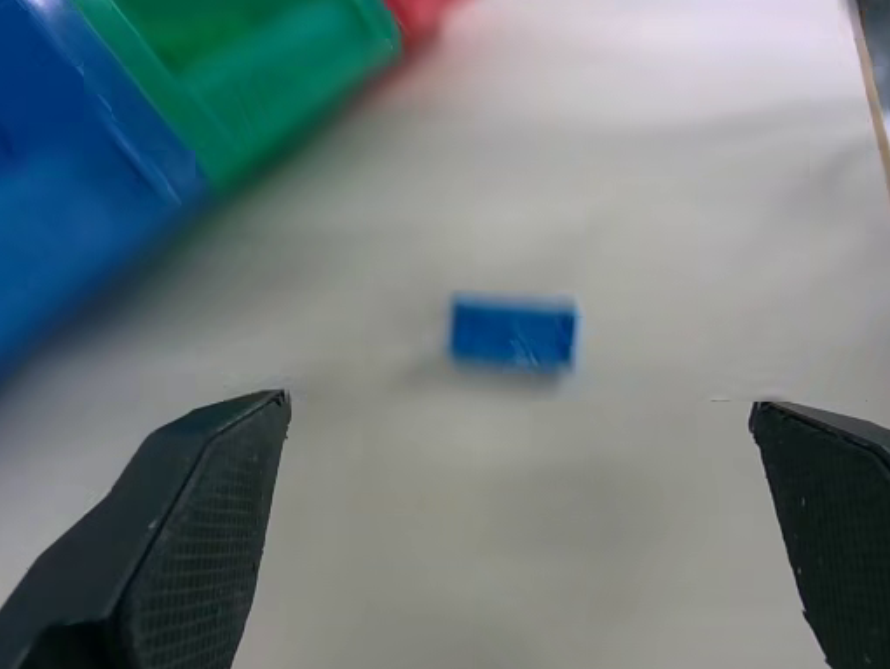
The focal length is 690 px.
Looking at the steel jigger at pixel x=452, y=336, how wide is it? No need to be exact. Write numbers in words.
Steel jigger not visible
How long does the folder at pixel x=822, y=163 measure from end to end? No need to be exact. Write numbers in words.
Not in the image
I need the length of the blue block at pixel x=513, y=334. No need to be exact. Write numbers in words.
Three centimetres
